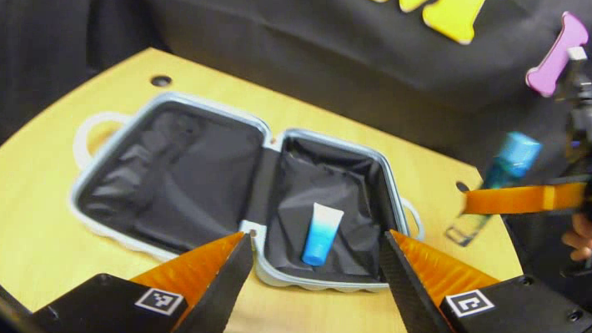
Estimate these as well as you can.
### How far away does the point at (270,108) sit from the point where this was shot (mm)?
Roughly 600mm

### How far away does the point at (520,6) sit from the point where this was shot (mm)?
Roughly 345mm

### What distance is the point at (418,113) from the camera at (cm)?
Roughly 62.7cm

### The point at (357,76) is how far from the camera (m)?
Roughly 0.574m

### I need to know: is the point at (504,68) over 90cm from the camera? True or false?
False

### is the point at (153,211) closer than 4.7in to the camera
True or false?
False

